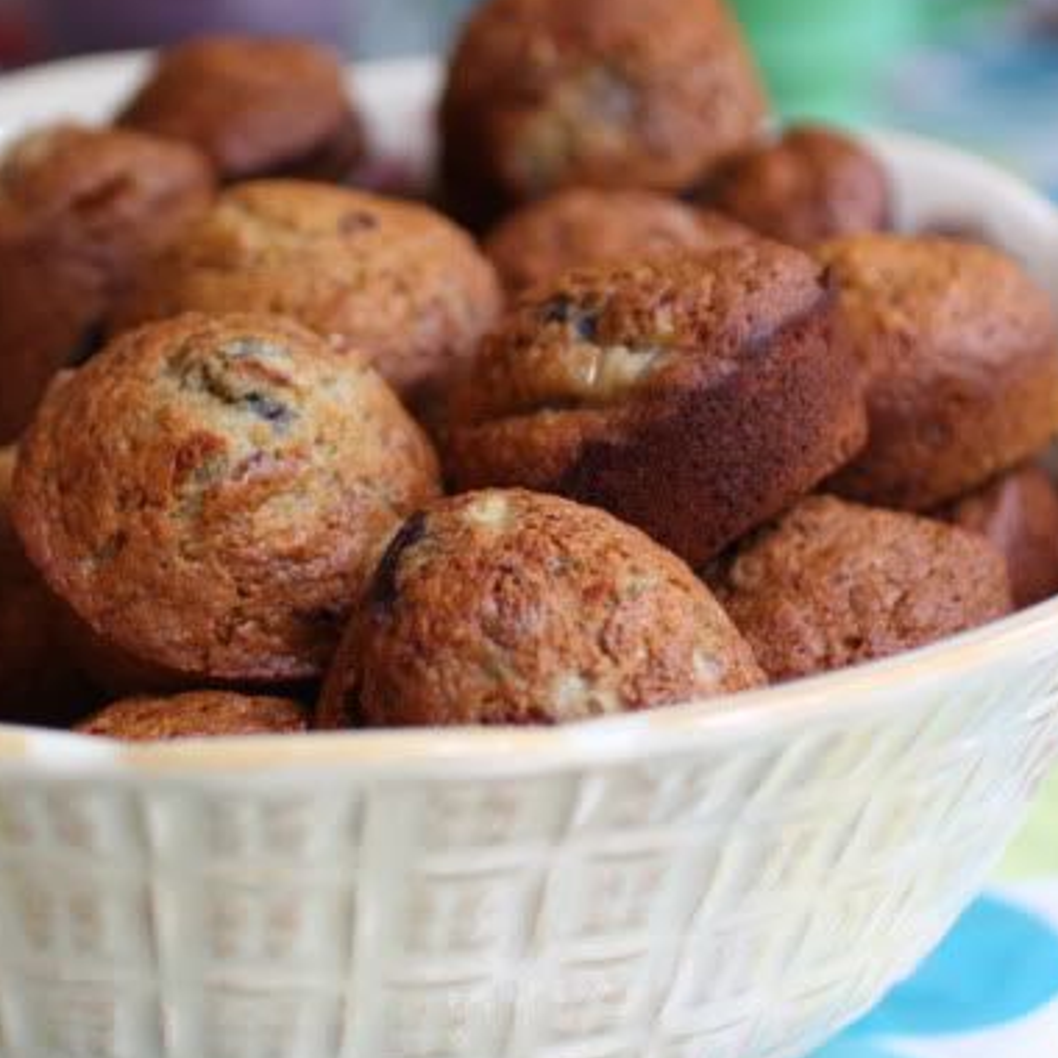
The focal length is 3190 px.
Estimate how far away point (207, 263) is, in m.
0.455
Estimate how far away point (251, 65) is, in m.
0.532
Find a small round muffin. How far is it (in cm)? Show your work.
Pixel: (527, 619)
Opposite edges: (349, 625), (722, 613)
Apparent span = √((722 - 349)² + (625 - 613)²) = 373 px
Physical span ≈ 4.3 cm
Distance = focal length × physical span / apparent span = 3190 × 4.3 / 373 = 36.8 cm
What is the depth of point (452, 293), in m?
0.455
